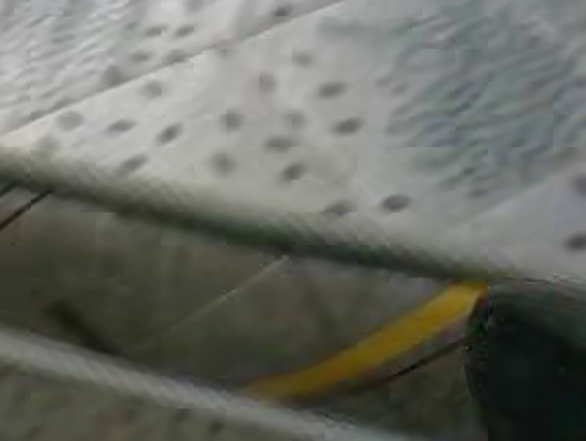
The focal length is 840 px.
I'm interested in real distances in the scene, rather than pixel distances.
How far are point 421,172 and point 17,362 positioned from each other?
0.503 feet

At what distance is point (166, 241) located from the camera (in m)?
0.25

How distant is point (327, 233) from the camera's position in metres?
0.25

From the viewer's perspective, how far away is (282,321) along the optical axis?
0.25m

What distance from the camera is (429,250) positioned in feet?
0.81

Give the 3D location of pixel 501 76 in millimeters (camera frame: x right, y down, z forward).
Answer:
(69, -48, 292)

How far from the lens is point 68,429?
1.072 feet

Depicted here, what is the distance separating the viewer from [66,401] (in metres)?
0.30

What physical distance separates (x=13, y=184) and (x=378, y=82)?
0.12m

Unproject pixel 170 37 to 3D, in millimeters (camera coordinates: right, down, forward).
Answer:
(-44, -65, 290)

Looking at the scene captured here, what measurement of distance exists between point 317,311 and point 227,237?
3.5 cm

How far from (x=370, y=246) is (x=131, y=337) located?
0.08 meters

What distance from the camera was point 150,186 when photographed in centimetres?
25.1

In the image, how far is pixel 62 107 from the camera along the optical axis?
26.6 centimetres

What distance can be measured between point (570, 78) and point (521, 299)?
0.705ft

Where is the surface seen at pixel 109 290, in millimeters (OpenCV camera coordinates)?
(-59, 22, 257)

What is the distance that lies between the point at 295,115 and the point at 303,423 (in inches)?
3.99

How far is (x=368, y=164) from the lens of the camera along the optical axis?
0.864ft
